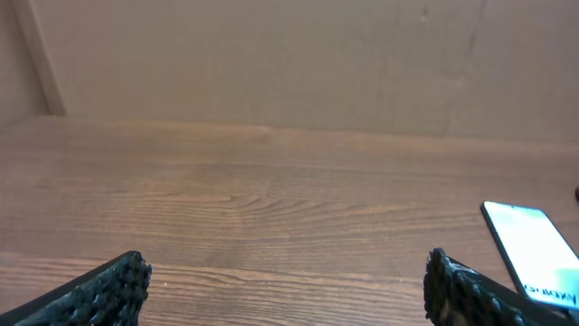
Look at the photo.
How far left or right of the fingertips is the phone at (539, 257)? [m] 0.271 m to the right
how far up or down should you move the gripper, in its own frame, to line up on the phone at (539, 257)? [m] 0.158 m down
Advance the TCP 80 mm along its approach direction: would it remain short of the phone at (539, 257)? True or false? true
